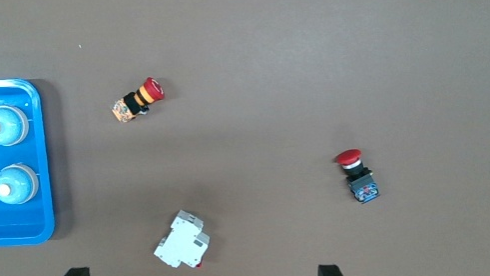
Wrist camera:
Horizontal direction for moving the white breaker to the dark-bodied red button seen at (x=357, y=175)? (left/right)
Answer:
Right
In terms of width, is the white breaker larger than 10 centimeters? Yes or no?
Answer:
No
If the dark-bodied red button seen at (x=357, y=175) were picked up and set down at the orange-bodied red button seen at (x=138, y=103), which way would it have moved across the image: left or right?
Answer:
Left
